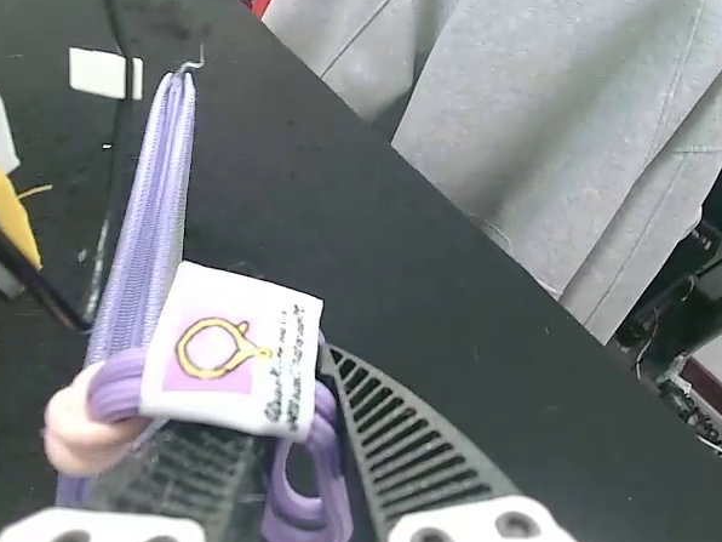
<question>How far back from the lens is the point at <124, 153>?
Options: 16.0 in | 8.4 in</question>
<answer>16.0 in</answer>
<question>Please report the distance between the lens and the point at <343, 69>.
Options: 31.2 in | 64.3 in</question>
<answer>31.2 in</answer>
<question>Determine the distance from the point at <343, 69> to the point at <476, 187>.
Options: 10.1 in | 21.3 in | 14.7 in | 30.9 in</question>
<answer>10.1 in</answer>
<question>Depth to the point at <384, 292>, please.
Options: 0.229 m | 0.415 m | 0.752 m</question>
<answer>0.415 m</answer>
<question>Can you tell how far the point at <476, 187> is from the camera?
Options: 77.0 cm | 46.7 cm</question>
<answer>77.0 cm</answer>
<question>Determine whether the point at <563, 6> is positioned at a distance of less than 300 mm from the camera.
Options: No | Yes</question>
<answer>No</answer>
